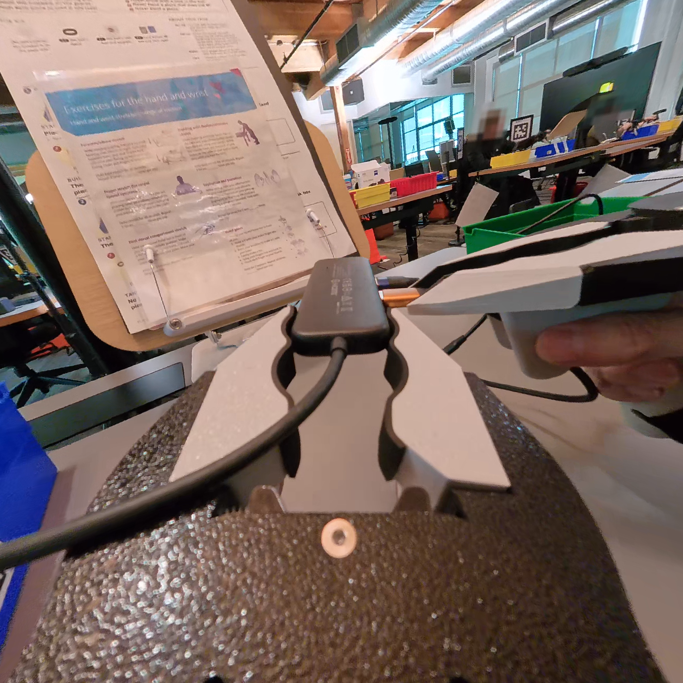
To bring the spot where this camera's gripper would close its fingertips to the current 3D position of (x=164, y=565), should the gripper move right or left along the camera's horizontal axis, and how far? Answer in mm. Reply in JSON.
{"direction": "left", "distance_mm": 29}

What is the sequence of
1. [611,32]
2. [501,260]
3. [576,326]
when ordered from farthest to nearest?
[611,32]
[501,260]
[576,326]

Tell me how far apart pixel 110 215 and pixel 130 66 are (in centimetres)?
18.5

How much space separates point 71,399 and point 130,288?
0.26 metres

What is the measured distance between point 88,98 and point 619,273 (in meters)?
0.49

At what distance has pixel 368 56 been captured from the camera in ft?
14.79

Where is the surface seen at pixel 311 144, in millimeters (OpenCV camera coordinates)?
(-42, -271, 394)

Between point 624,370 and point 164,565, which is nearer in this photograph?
point 164,565

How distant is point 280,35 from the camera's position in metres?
4.80

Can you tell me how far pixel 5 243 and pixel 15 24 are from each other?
1221mm

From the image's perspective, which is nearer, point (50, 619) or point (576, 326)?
point (50, 619)

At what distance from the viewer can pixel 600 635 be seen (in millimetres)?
43

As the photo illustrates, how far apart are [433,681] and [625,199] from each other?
60.5 centimetres

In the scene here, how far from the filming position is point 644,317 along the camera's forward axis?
112 millimetres

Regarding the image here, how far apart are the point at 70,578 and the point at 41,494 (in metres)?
0.32

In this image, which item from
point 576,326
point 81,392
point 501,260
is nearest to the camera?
point 576,326

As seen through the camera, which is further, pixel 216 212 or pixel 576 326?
pixel 216 212

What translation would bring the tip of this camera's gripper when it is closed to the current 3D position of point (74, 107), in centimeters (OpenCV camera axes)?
(-28.5, -23.5, 15.3)

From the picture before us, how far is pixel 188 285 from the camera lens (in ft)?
1.03

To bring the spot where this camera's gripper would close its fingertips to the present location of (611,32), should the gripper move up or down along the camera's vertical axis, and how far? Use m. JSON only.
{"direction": "up", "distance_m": 5.200}

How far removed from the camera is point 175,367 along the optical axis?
1.490ft

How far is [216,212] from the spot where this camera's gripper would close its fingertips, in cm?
27.7

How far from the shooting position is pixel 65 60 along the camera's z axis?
1.023ft

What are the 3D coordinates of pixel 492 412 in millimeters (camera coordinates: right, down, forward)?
(42, 20, 80)

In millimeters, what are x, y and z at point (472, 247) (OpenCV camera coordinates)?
(210, -150, 459)

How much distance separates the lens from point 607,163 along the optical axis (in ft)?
10.05

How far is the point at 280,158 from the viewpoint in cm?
37.4
